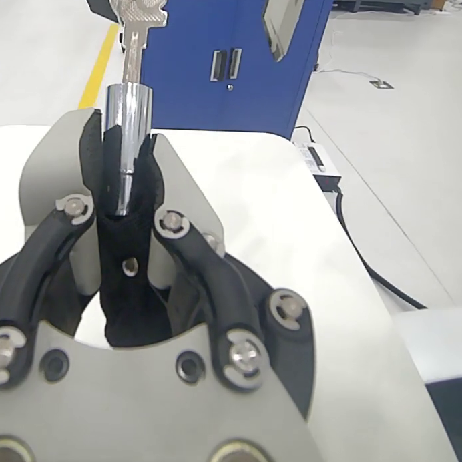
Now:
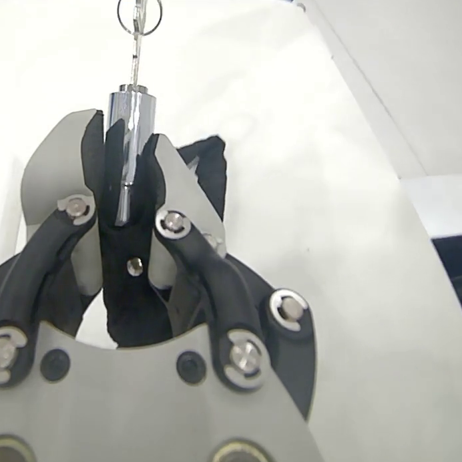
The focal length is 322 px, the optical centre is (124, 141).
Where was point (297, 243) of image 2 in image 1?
hidden
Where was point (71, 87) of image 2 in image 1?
hidden
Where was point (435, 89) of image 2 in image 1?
[451, 209]
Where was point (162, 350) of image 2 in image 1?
on the gripper
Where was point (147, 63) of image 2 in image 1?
hidden
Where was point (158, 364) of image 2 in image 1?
on the gripper
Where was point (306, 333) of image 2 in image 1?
on the gripper
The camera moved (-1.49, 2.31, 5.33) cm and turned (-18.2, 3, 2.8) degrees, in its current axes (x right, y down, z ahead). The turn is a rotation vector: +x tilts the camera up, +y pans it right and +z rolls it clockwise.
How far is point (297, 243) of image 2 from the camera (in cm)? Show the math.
Same point in image 1: hidden, so can't triangulate
Depth ≈ 28.5 cm
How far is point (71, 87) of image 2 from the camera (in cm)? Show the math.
Same point in image 1: hidden, so can't triangulate
Depth ≈ 41.9 cm
